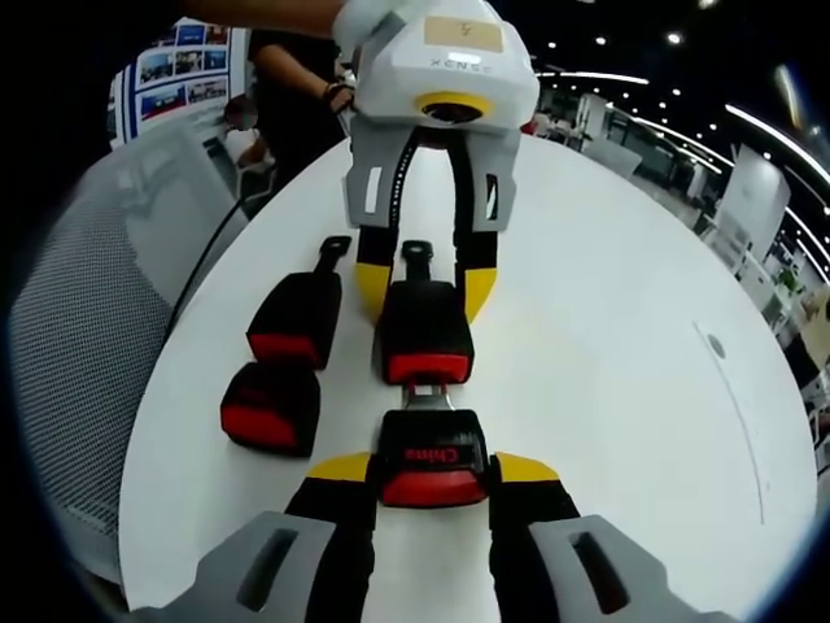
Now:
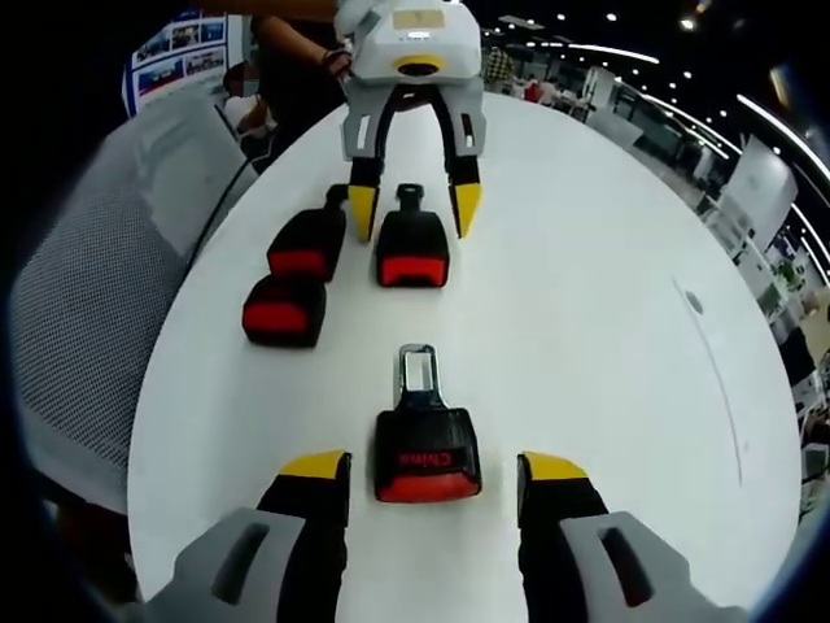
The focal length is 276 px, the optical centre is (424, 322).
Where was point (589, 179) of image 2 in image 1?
[600, 220]
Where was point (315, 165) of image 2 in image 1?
[310, 216]
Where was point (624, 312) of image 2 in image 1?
[653, 378]
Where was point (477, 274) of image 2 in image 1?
[499, 356]
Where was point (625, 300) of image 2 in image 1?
[653, 364]
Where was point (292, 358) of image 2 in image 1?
[283, 465]
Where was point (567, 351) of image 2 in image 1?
[600, 440]
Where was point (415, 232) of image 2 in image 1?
[428, 315]
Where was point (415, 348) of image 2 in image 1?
hidden
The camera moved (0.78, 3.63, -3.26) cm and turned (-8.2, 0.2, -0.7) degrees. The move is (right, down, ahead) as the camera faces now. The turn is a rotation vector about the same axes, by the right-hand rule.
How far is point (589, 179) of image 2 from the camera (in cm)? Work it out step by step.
Match in image 1: (600, 220)
Lens distortion: too large to triangulate
Depth ≈ 40.9 cm
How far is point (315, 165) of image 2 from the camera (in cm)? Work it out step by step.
Match in image 1: (310, 216)
Lens distortion: too large to triangulate
Depth ≈ 32.8 cm
